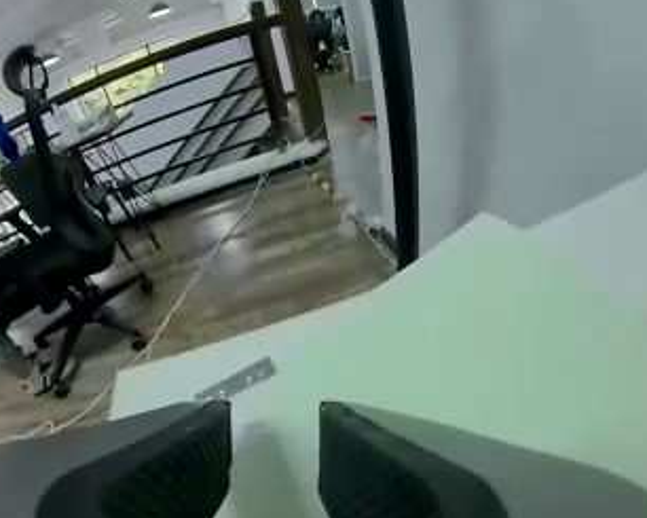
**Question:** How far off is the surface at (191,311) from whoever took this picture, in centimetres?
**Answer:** Around 130.6 centimetres.

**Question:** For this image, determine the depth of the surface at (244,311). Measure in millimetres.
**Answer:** 1279 millimetres or so.

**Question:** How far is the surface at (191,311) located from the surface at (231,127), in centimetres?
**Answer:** Close to 150.3 centimetres.

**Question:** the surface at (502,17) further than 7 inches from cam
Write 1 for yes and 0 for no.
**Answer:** 1

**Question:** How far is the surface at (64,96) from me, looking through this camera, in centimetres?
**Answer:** The depth is 151.1 centimetres.

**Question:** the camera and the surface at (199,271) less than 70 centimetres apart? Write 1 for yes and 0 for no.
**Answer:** 0

